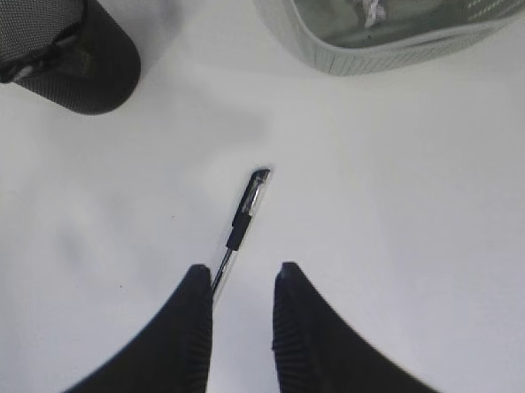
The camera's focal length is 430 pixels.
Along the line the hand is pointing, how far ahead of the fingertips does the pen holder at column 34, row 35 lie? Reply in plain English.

Approx. 10.1 inches.

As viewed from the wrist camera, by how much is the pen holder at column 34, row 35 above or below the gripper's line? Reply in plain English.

Shift 1.5 inches up to line up.

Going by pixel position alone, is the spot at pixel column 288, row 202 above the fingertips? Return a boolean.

True.

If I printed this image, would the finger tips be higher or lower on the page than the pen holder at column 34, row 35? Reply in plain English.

The finger tips are lower in the image.

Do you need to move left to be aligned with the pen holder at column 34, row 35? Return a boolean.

True

